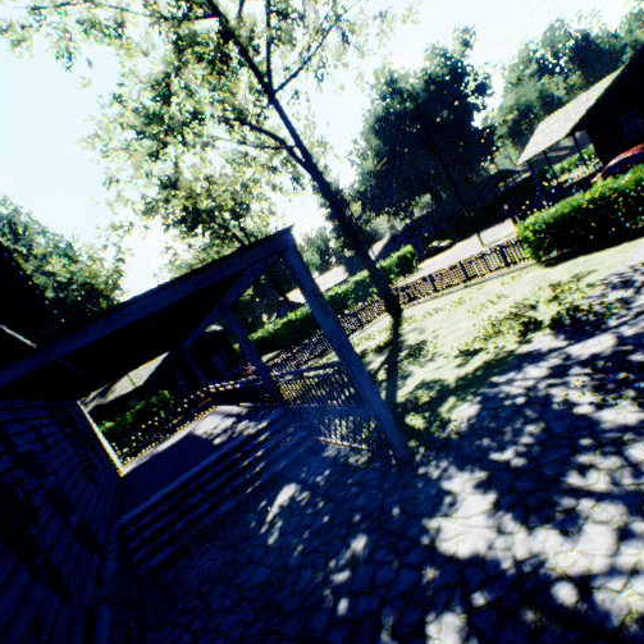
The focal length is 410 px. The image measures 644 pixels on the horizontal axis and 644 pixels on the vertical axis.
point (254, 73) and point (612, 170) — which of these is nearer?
point (254, 73)

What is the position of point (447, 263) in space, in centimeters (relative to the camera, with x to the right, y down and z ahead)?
(1167, -530, 3774)

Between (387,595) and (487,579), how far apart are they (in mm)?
1164

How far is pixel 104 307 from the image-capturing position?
57383 millimetres

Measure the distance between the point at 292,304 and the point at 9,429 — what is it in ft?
161

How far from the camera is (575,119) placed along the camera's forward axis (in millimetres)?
30964

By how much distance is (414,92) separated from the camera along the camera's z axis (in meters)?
78.5

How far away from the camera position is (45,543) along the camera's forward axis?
5278 millimetres

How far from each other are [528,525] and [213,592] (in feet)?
16.6

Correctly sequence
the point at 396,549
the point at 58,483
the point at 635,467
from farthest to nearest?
the point at 58,483, the point at 396,549, the point at 635,467

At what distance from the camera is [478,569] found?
404 cm

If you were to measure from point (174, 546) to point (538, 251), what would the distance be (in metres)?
16.3

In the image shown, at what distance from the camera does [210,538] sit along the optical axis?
8474 mm

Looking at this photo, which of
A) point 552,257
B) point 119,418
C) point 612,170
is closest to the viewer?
point 552,257

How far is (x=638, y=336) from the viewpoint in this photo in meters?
6.75

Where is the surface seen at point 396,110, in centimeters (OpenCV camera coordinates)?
(1428, -3957, 7981)

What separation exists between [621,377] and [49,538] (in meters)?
8.42

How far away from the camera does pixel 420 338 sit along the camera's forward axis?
50.2 ft

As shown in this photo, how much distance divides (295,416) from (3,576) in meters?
7.77

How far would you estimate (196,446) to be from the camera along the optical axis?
13435 millimetres

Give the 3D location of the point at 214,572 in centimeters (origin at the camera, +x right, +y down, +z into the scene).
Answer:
(-188, 442, 700)

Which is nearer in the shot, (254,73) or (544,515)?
(544,515)

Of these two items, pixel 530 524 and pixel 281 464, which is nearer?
pixel 530 524
